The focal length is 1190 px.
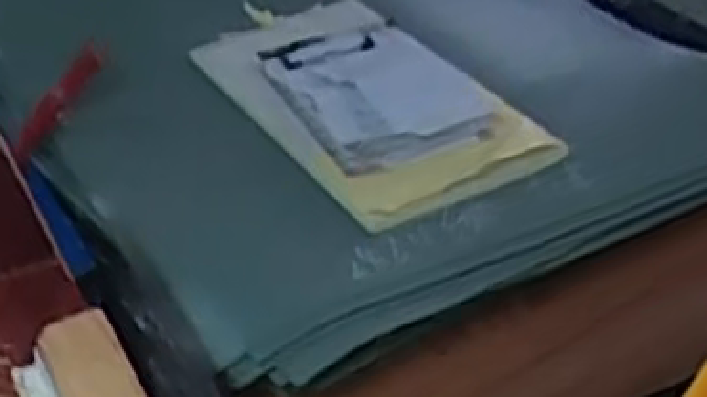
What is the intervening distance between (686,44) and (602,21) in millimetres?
91

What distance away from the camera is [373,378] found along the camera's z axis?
946mm

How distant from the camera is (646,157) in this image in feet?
3.615

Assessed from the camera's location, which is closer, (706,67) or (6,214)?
(6,214)

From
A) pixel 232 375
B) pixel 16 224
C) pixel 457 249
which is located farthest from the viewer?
pixel 457 249

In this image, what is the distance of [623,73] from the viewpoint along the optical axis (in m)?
1.258

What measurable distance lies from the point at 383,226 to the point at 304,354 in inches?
6.46

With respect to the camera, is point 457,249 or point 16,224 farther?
point 457,249

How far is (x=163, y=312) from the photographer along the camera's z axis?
3.512ft

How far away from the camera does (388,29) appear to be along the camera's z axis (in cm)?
128.4

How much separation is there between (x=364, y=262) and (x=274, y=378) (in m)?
0.141

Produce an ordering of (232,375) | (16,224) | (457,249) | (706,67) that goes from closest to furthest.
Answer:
(16,224) < (232,375) < (457,249) < (706,67)

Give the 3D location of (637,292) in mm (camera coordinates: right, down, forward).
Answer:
(242, 82, 1058)

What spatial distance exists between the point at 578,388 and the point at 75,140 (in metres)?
0.552

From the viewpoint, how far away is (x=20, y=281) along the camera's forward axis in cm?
61.0

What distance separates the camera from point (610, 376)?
3.428 feet

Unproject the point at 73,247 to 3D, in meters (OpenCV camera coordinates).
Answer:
(-0.266, 0.046, 1.111)

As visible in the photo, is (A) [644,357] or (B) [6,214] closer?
(B) [6,214]

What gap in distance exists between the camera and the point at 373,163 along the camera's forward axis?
3.548 feet

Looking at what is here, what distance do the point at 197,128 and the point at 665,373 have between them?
0.501 m

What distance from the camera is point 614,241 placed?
1.050 metres

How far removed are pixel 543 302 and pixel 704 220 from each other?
0.612 ft

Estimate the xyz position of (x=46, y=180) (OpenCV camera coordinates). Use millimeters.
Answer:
(-309, -18, 1177)
